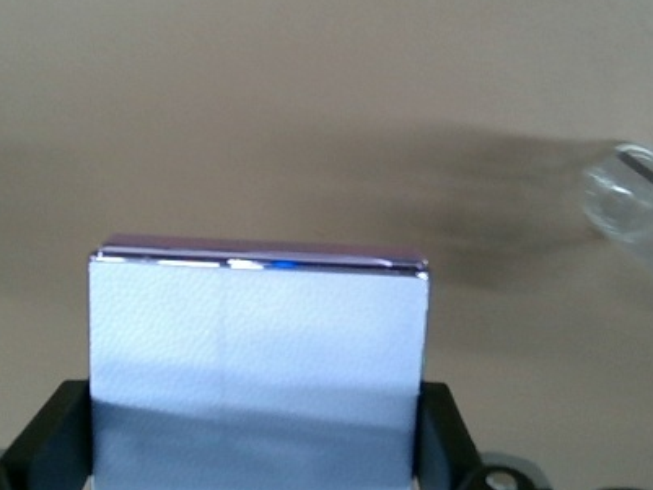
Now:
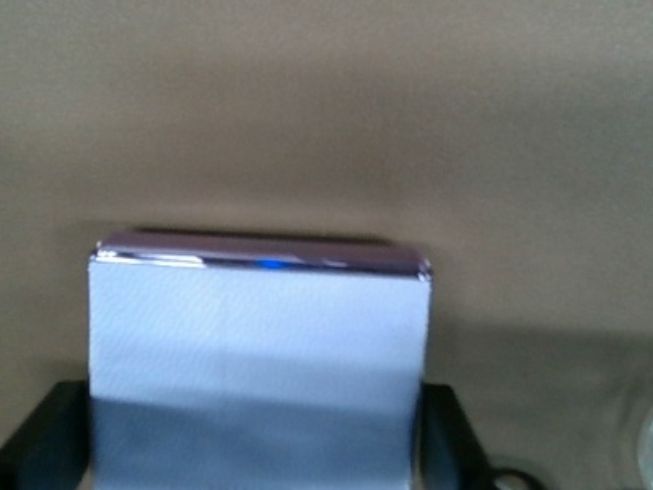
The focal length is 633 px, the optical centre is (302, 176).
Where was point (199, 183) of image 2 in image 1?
[402, 76]
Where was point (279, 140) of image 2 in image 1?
[434, 58]
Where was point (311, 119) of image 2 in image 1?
[447, 49]
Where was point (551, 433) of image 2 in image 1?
[543, 186]
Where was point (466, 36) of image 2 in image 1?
[505, 16]
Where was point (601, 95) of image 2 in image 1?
[557, 38]
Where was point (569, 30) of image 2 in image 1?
[544, 13]
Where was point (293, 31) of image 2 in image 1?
[441, 15]
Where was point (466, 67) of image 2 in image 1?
[506, 28]
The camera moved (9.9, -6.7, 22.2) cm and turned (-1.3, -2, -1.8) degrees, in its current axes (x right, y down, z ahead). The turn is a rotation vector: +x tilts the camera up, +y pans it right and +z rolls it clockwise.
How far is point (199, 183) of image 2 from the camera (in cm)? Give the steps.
Match in image 1: (402, 76)
Lens distortion: small
Corrected for the turn = (402, 76) rotated by (1.3, 2, 1.8) degrees = (429, 64)
Shift in x = 429 - 199 = 230 px
Pixels from centre = 429 - 302 = 127 px
Depth = (focal length * move right - pixels from centre * move ahead) / shift = (633 * 9.9 - 127 * 22.2) / 230 = (6266.7 - 2819.4) / 230 = 3447.3 / 230 = 15.0 cm
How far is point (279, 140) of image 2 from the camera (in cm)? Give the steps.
Match in image 1: (434, 58)
Lens distortion: small
Corrected for the turn = (434, 58) rotated by (1.3, 2, 1.8) degrees = (462, 47)
Shift in x = 462 - 279 = 183 px
Pixels from centre = 462 - 302 = 160 px
Depth = (focal length * move right - pixels from centre * move ahead) / shift = (633 * 9.9 - 160 * 22.2) / 183 = (6266.7 - 3552) / 183 = 2714.7 / 183 = 14.8 cm
